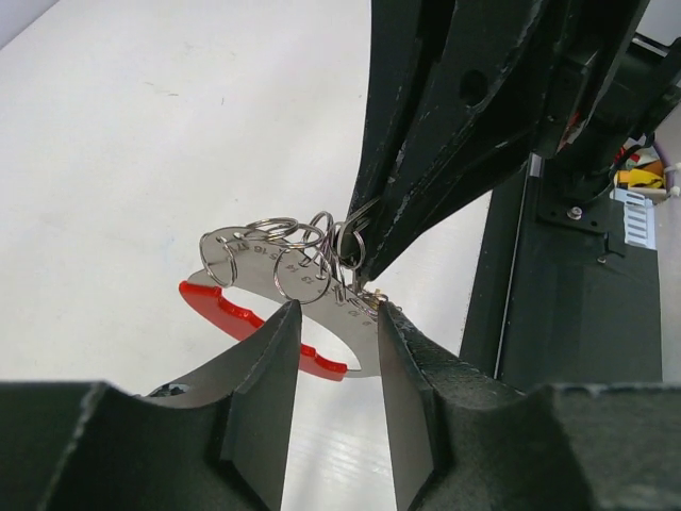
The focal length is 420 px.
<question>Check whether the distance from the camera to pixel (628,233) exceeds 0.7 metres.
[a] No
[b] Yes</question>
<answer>a</answer>
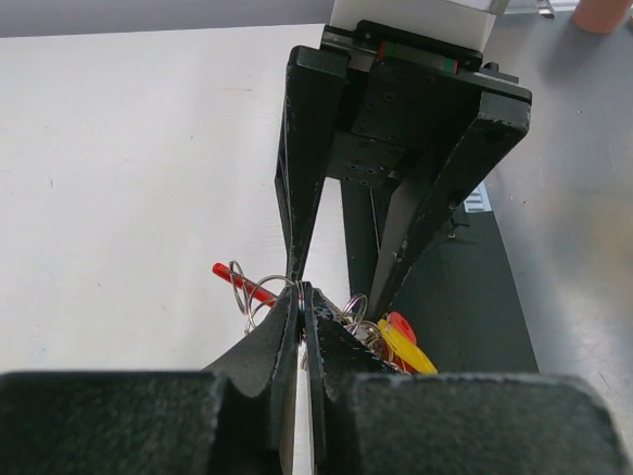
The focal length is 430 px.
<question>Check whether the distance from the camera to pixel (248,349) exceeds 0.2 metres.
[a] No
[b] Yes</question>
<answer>a</answer>
